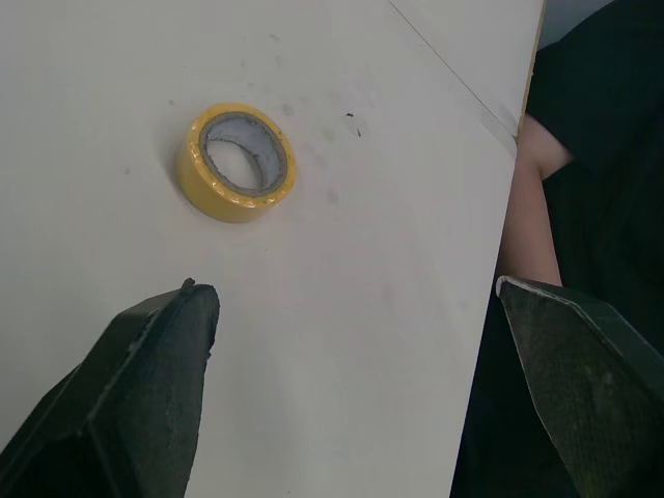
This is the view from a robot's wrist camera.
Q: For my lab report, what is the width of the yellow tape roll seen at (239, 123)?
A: Approx. 4.2 cm.
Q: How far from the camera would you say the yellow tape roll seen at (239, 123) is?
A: Approx. 16.2 cm.
